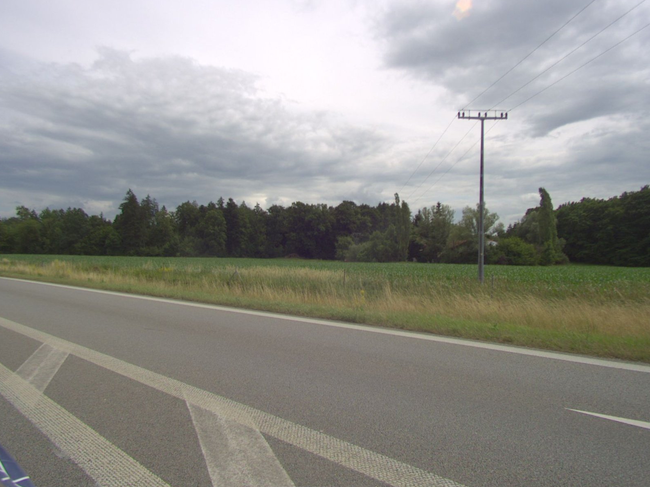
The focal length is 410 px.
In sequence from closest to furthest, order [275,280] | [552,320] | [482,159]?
[552,320], [275,280], [482,159]

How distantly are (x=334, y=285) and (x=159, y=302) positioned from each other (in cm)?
1037

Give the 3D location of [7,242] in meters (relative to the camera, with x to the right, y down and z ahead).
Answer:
(-15.42, -0.02, 19.29)

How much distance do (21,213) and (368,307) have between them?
60.2 ft

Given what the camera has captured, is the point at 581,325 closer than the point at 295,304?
Yes

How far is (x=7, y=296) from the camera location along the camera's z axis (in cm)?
1307

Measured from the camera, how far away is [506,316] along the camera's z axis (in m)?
9.05

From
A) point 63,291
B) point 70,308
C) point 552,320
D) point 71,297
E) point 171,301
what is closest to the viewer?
point 552,320

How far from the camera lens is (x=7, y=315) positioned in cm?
907

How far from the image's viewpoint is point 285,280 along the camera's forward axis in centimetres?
1861

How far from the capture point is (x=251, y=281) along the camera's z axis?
1914cm

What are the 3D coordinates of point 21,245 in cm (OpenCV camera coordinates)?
(-1500, 11, 1961)

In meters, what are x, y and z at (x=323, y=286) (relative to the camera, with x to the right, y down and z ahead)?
(-0.07, 1.90, 18.75)

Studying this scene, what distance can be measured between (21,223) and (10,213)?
63cm

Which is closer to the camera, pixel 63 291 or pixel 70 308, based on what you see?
pixel 70 308

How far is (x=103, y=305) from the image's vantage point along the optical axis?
1072 centimetres

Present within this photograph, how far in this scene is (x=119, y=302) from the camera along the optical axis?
455 inches

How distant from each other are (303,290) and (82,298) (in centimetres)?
867

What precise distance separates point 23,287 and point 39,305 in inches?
300

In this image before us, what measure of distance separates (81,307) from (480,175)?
25321 mm

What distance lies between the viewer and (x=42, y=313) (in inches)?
374

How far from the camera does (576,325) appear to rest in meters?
8.25

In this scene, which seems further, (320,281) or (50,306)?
(320,281)
